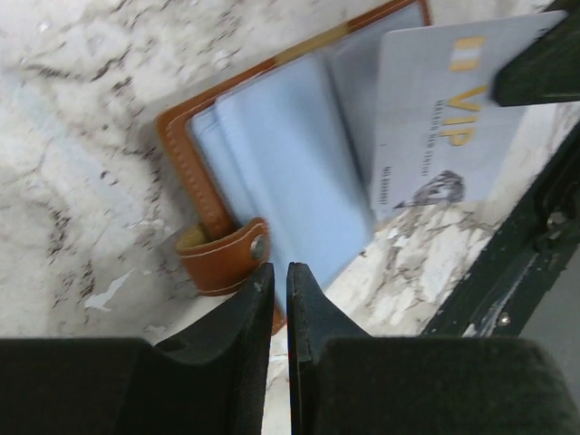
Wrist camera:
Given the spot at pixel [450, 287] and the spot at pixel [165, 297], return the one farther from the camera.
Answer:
spot at pixel [450, 287]
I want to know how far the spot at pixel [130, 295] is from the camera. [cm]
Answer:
15.0
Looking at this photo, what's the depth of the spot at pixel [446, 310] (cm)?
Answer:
28.1
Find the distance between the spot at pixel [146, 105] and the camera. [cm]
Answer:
14.0
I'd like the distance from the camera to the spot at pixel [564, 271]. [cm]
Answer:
38.6
